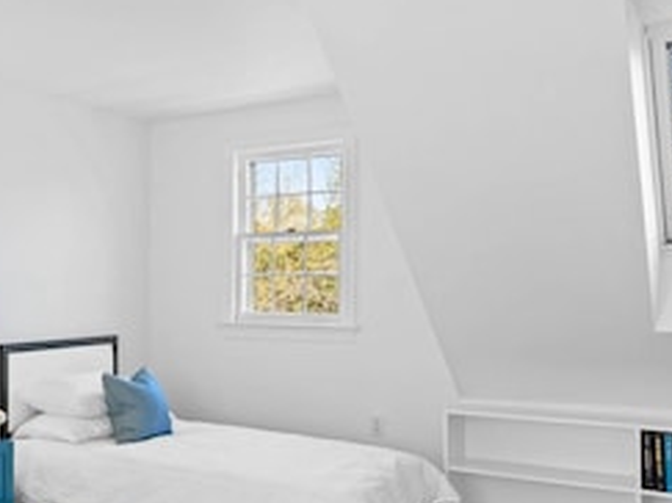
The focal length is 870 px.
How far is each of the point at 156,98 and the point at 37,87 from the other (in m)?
0.71

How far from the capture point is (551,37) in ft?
10.3

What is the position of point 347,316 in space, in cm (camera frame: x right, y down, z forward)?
(3, 37, 507)

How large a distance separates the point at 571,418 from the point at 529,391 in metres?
0.24

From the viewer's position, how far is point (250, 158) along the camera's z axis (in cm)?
542

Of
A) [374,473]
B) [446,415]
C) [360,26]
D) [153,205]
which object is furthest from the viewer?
[153,205]

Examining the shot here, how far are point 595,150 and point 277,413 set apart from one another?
2.56 metres

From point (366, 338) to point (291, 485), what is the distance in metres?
1.56

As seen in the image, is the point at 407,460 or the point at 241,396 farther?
the point at 241,396

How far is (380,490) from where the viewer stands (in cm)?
369

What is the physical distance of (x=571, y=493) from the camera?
4.65 metres

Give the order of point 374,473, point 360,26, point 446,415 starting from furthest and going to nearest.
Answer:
point 446,415, point 374,473, point 360,26

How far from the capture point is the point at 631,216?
361cm

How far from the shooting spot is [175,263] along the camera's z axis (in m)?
5.56

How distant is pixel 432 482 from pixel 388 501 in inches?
21.0

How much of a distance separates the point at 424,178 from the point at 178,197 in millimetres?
2280

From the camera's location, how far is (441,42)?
127 inches

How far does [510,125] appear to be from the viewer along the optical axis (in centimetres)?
343

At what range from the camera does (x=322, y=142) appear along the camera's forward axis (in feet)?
16.9

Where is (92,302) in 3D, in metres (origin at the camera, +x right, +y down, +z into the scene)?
(-1.47, 0.31, 5.08)

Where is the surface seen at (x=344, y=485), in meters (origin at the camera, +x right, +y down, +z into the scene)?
(0.02, 0.95, 3.60)

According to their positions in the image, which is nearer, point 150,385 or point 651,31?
point 651,31

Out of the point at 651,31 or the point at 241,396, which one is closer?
the point at 651,31
